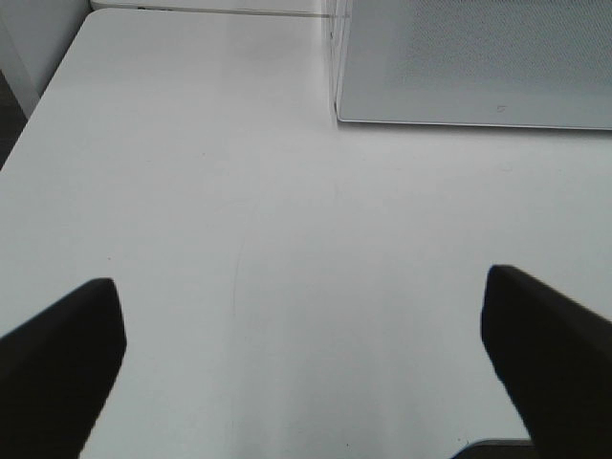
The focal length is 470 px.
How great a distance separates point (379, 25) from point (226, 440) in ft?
1.200

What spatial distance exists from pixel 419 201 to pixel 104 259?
30.2 centimetres

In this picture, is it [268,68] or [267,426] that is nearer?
[267,426]

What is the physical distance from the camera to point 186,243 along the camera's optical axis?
0.434 meters

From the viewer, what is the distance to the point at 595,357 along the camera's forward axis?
81mm

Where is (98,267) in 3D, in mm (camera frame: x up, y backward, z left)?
(-51, -414, 179)

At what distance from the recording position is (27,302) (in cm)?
39.0

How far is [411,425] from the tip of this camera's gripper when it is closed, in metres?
0.264

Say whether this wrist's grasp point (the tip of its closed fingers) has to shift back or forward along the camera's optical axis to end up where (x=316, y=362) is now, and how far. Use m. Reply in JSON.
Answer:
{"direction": "forward", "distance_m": 0.246}

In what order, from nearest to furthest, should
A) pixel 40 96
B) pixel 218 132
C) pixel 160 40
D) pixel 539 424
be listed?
pixel 539 424 → pixel 218 132 → pixel 40 96 → pixel 160 40

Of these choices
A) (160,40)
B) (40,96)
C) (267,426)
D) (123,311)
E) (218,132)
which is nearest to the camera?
(267,426)

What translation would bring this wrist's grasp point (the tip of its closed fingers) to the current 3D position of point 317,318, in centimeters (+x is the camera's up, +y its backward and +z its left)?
(-5.9, -26.9, -1.1)

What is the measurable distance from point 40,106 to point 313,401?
45.0 centimetres

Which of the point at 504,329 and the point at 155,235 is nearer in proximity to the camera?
the point at 504,329

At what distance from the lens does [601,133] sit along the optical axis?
21.70 inches

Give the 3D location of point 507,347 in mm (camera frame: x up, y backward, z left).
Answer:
(-33, -112, -47)

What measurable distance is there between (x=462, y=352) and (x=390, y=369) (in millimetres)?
61

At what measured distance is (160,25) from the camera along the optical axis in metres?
0.670

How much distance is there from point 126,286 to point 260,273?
113mm

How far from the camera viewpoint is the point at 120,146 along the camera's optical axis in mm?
511

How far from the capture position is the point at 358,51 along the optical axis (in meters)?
0.456

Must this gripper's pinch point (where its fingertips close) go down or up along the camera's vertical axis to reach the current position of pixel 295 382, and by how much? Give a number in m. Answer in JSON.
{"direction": "down", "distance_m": 0.099}

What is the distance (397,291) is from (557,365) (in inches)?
12.63

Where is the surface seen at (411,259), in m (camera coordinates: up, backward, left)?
(-0.047, -0.432, -0.098)

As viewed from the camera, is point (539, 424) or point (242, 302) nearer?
point (539, 424)

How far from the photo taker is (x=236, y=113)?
21.82 inches

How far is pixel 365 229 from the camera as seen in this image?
452 mm
